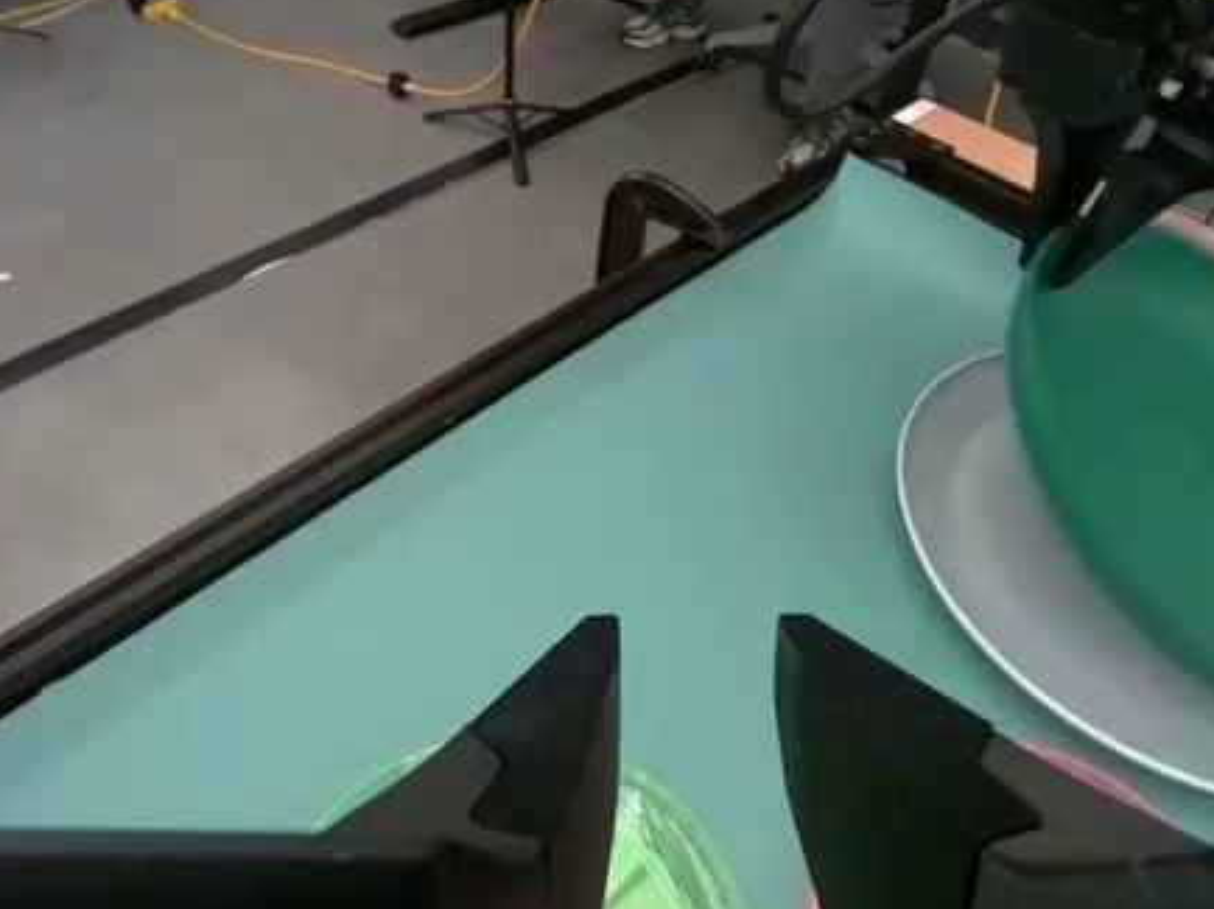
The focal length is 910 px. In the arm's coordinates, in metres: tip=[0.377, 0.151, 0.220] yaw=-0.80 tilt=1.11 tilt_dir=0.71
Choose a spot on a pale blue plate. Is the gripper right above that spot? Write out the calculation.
Pale blue plate: at (958, 527)
Where the gripper would land: below the picture
Error right in the picture ~ 0.174 m
Error up in the picture ~ 0.215 m
Picture right, in the arm's axes = (cos(yaw), sin(yaw)) = (cos(-0.80), sin(-0.80)) = (0.697, -0.717)
Picture up, in the arm's axes = (-sin(yaw), cos(yaw)) = (0.717, 0.697)
Move = error right * picture right + error up * picture up = 0.174 * (0.697, -0.717) + 0.215 * (0.717, 0.697) = (0.275, 0.025) m
Goal = tip + move = (0.377, 0.151) + (0.275, 0.025) = (0.652, 0.176) m
Length of the move = sqrt(0.275**2 + 0.025**2) = 0.276 m
Lined up (within 0.02 m)? 0.276 >= 0.02, so no
